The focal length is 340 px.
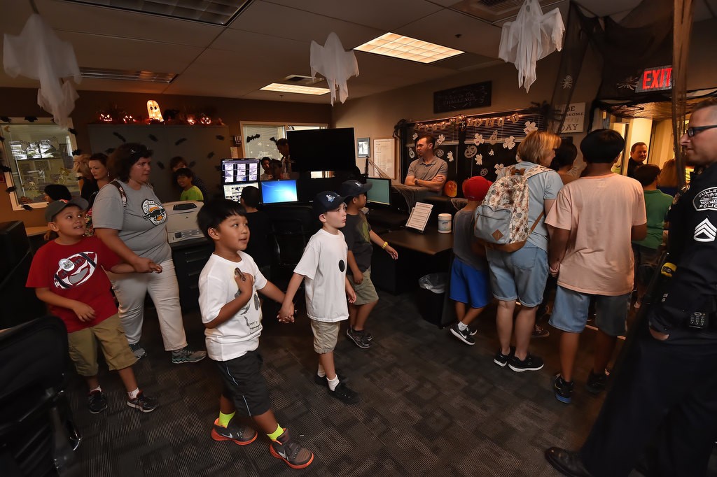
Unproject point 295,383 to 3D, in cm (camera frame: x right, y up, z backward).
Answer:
(-40, -92, -215)

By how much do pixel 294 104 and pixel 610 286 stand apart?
6.55 m

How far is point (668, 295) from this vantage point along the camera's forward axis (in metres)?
1.07

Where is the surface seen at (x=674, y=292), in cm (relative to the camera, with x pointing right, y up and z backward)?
(98, -17, -105)

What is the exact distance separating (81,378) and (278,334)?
1.31 meters

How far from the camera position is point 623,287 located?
1709 millimetres

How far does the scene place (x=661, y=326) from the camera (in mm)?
1089

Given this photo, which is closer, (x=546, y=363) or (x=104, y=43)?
(x=546, y=363)

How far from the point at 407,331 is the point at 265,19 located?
107 inches

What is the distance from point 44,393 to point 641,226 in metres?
2.52

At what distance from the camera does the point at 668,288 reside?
1.08 m

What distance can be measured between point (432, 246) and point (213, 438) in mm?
1866

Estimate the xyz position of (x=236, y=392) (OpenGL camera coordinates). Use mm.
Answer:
(-539, -677, -1492)

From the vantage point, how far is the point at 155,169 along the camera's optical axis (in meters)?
5.03

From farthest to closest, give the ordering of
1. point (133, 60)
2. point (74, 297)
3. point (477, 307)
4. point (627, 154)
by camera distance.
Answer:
1. point (627, 154)
2. point (133, 60)
3. point (477, 307)
4. point (74, 297)

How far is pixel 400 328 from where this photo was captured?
279 cm

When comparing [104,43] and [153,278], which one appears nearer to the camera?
[153,278]

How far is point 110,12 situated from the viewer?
2389mm

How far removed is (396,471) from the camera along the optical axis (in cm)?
153

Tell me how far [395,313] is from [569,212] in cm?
170

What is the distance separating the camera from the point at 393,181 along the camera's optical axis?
12.8 ft

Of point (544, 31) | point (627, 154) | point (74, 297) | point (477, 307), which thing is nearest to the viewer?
point (74, 297)

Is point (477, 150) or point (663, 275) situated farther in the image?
point (477, 150)
